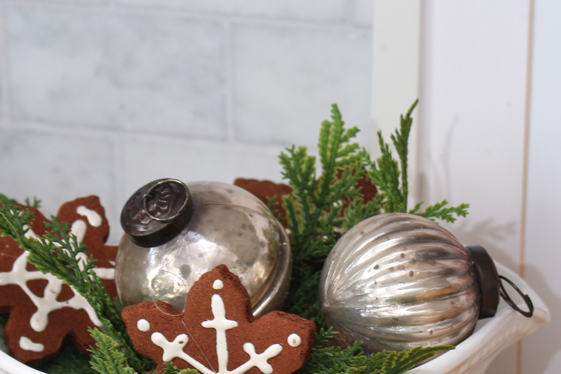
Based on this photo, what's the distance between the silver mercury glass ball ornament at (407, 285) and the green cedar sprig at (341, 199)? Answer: 140 mm
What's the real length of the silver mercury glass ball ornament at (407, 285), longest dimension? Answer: 89 mm
